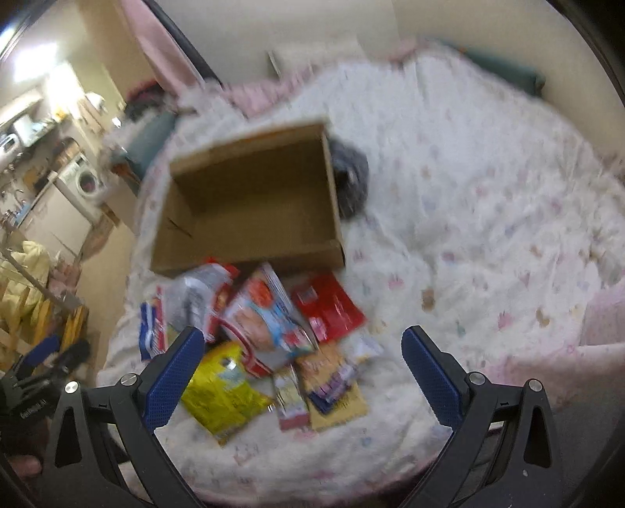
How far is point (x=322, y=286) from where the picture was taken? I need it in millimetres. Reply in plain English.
Close to 329 mm.
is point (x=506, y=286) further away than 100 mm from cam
Yes
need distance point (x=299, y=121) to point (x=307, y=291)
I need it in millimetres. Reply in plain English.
Looks like 545 mm.
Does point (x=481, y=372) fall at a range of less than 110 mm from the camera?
No
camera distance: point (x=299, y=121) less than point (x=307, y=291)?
No
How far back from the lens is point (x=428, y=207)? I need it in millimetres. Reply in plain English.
About 345 mm from the camera.
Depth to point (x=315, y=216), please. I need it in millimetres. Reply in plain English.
Roughly 392 mm.
